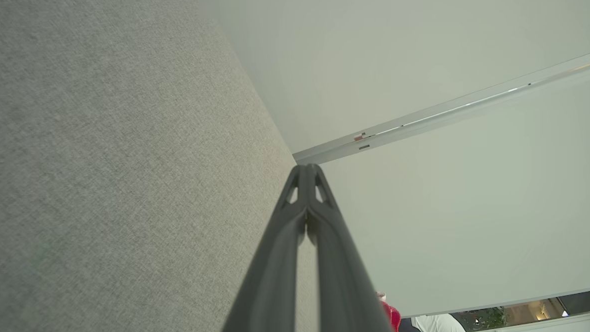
the depth at the spot at pixel (527, 122)?
(A) 62.1 cm (B) 43.6 cm
Answer:
A
Find the distance between the spot at pixel (70, 278) and the camera.
(A) 28.4 cm (B) 12.9 cm
Answer:
B
What depth would a depth sensor at the camera report for the spot at pixel (152, 74)?
(A) 14.3 cm (B) 21.4 cm
Answer:
B
quick check: the spot at pixel (478, 265) or the spot at pixel (151, 145) closer to cam?
(A) the spot at pixel (151, 145) (B) the spot at pixel (478, 265)
Answer:
A
Say which is more distant from the camera: the spot at pixel (450, 205) or the spot at pixel (241, 103).
(A) the spot at pixel (450, 205) (B) the spot at pixel (241, 103)
Answer:
A
What is the distance between the spot at pixel (478, 265) and the spot at pixel (450, 205), measured point to point?
(A) 32.3 cm (B) 313.0 cm (C) 68.9 cm (D) 146.9 cm
Answer:
A
